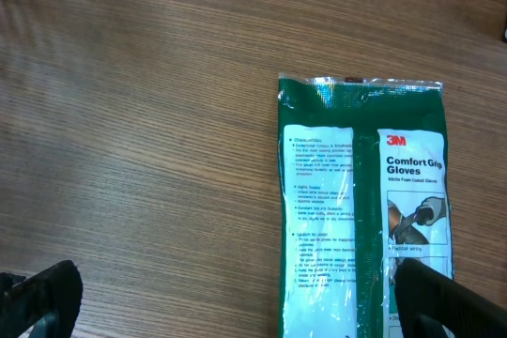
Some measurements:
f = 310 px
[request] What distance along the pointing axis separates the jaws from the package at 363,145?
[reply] around 14.4 cm
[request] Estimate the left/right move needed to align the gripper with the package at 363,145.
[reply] 9.4 cm right
